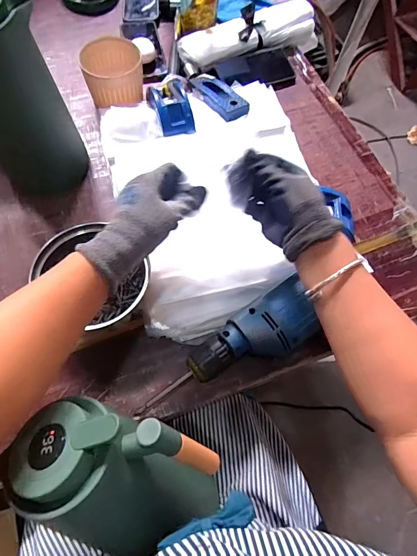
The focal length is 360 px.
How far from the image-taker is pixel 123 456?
310mm

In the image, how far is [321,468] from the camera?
3.428 ft

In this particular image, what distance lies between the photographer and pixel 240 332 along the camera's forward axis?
44.3 centimetres

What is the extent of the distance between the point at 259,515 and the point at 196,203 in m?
0.388

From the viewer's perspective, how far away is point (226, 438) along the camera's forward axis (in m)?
0.518

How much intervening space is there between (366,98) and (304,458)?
174.6cm

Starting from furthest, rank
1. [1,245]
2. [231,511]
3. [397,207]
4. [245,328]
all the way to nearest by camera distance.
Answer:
[397,207], [1,245], [245,328], [231,511]

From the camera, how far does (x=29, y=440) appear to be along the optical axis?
0.304m

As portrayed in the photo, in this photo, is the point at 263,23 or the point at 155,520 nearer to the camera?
the point at 155,520

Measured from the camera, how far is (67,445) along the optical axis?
0.955 ft

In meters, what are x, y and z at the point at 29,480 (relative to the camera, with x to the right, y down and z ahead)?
(-0.141, 0.159, 0.281)

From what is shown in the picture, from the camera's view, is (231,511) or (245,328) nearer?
(231,511)

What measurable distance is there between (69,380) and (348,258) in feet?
1.209

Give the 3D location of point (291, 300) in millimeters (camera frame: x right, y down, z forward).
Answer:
(105, 28, 456)

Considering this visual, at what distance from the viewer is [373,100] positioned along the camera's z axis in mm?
1855

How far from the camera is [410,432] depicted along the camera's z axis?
32.3 cm

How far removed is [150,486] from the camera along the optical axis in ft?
1.118

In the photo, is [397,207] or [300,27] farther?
[300,27]

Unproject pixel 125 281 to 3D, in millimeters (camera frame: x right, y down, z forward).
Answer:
(-112, 5, 479)

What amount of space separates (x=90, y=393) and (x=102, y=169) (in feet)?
1.200

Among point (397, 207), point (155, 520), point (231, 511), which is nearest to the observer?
point (231, 511)

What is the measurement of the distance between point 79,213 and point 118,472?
39.8cm

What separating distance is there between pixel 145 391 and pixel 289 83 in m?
0.654
